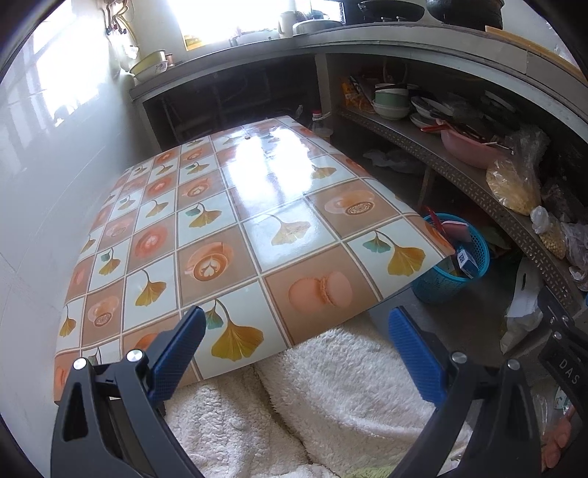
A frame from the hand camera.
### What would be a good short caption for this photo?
A gripper's view of a leaf-and-fruit patterned table beside crowded shelves.

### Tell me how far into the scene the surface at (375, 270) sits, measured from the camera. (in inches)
9

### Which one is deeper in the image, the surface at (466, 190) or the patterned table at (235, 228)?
surface at (466, 190)

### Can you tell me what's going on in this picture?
A robot gripper's dark fingers reach toward a tabletop with a tile pattern of leaves and fruit, with a white fluffy cloth below it and cluttered kitchen-style shelves behind.

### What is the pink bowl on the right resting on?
A cluttered shelf

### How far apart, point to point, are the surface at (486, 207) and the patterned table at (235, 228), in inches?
25

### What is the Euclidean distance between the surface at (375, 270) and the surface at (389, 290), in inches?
1

